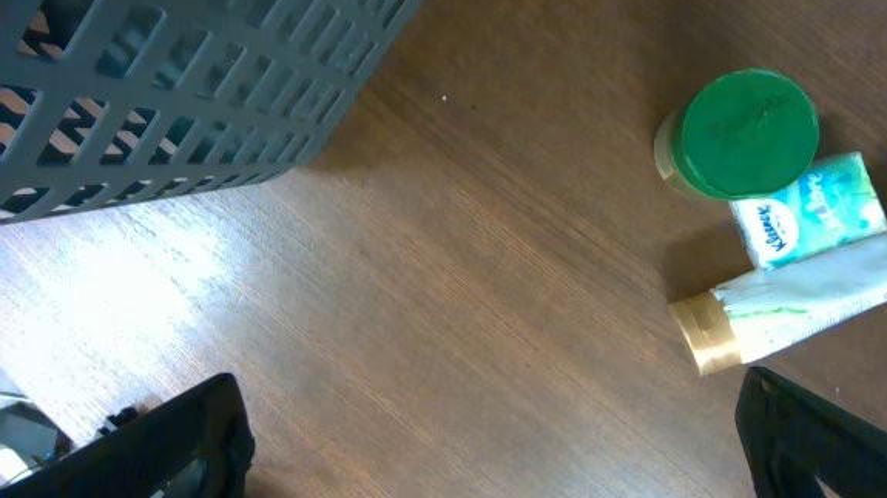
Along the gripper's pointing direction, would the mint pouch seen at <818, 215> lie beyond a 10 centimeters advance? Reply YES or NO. YES
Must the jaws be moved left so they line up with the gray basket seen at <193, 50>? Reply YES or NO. YES
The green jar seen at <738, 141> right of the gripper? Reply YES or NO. YES
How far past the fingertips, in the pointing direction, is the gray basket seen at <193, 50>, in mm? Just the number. 121
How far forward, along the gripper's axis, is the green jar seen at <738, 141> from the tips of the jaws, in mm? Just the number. 173
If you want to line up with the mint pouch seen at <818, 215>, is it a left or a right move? right
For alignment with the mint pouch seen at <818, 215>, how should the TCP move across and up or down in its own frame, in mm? 193 to the right and 55 down
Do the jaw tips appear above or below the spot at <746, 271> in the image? below
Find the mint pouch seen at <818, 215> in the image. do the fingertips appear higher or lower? lower
